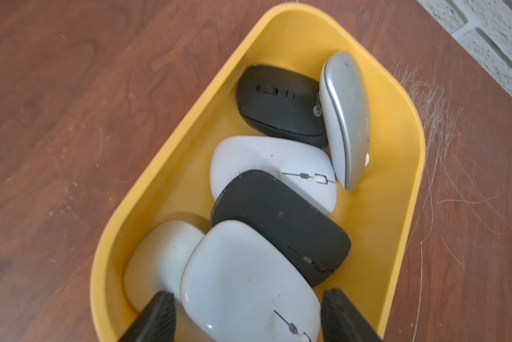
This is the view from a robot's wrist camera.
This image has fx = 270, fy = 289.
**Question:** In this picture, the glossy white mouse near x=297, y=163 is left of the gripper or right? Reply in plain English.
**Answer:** Horizontally, the glossy white mouse near x=297, y=163 is offset from the gripper to the right.

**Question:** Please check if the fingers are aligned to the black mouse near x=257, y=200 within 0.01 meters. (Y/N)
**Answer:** N

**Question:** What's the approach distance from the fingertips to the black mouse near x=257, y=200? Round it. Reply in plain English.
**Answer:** The along-axis distance from the fingertips to the black mouse near x=257, y=200 works out to 0.09 meters.

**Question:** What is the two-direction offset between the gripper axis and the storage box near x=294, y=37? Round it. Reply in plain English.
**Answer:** The alignment correction needed for the storage box near x=294, y=37 in the gripper's own frame is 0.04 meters right and 0.06 meters up.

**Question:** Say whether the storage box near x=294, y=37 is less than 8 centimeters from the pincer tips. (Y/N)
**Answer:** N

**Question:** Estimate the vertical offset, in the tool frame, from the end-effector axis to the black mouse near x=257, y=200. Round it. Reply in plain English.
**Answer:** For the arm to point straight at the black mouse near x=257, y=200, its up/down shift in the gripper's frame is 0.02 meters down.

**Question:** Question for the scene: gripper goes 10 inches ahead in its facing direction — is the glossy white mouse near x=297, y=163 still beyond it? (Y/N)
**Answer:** N

